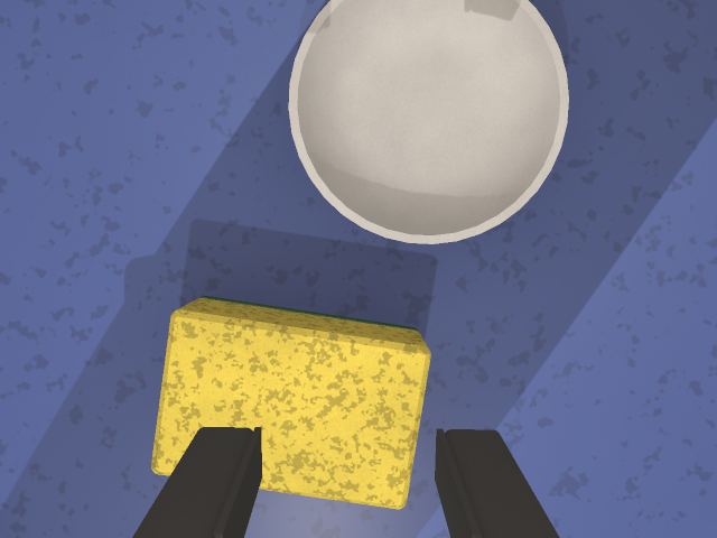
In this image, the depth of the bowl at <428, 112> is roughly 9 inches.
Measured point to point, the sponge at <300, 396> and pixel <676, 16> are 8 inches apart.
A string stretched from the bowl at <428, 112> to pixel <141, 229> would measure 5 inches.
The z-distance from the camera to pixel <676, 16> is 9 inches.
